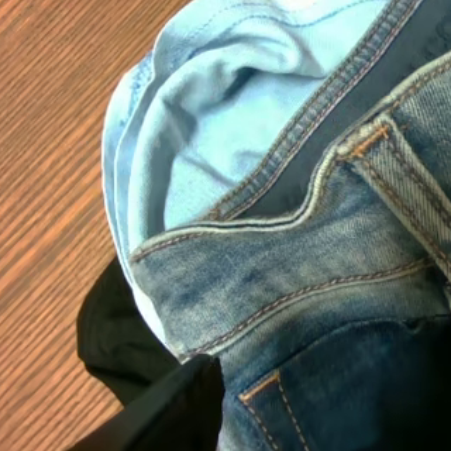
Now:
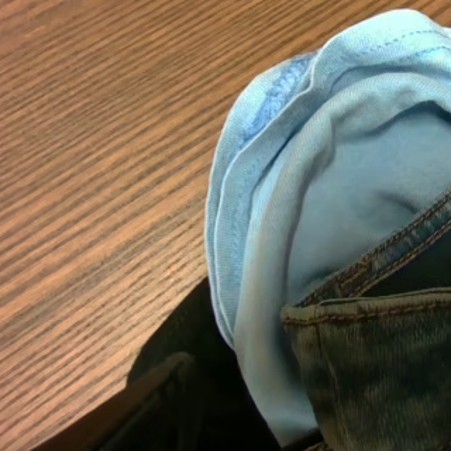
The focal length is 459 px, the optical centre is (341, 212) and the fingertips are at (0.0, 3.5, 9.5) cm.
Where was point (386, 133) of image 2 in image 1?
[234, 98]
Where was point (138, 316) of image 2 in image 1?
[87, 278]
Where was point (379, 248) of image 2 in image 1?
[226, 198]
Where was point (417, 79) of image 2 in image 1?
[232, 51]
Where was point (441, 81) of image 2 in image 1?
[258, 46]
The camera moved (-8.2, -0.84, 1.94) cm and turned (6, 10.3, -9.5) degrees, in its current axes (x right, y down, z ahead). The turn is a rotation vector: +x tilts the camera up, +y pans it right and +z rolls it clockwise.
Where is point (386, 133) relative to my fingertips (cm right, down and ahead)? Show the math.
In image 1: (234, 98)
Lens distortion: small
Without the rotation = (234, 98) rotated by (-6, -10.3, 9.5) degrees = (164, 119)
Parallax in x = 164 - 386 = -222 px
Pixels from centre = 164 - 341 = -177 px
Depth = (focal length × move right - pixels from centre × move ahead) / parallax = (459 × (-8.2) - (-177) × 1.94) / (-222) = (-3763.8 - (-343.38)) / (-222) = -3420.42 / (-222) = 15.4 cm
Right of the camera = (x - centre x) × depth / focal length = (386 - 341) × 15.4 / 459 = 1.5 cm
Down from the camera = (y - centre y) × depth / focal length = (133 - 212) × 15.4 / 459 = -2.7 cm
Offset = (right, down, depth) - fingertips = (1.5, -2.7, 15.4) - (0.0, 3.5, 9.5) = (1.5, -6.2, 5.9) cm
Between the fingers? no
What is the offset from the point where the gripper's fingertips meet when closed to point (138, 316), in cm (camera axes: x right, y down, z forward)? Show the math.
In image 1: (87, 278)
Lens distortion: small
Without the rotation = (87, 278) rotated by (-6, -10.3, 9.5) degrees = (-53, 283)
Parallax in x = -53 - 138 = -191 px
Pixels from centre = -53 - 341 = -394 px
Depth = (focal length × move right - pixels from centre × move ahead) / parallax = (459 × (-8.2) - (-394) × 1.94) / (-191) = (-3763.8 - (-764.36)) / (-191) = -2999.44 / (-191) = 15.7 cm
Right of the camera = (x - centre x) × depth / focal length = (138 - 341) × 15.7 / 459 = -6.9 cm
Down from the camera = (y - centre y) × depth / focal length = (316 - 212) × 15.7 / 459 = 3.6 cm
Offset = (right, down, depth) - fingertips = (-6.9, 3.6, 15.7) - (0.0, 3.5, 9.5) = (-6.9, 0.1, 6.2) cm
Between the fingers? no
